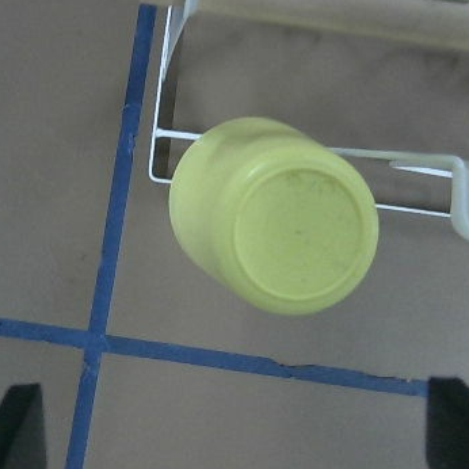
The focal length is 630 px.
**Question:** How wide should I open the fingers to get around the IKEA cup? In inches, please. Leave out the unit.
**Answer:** 2

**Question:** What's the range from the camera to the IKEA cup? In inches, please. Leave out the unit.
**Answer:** 8

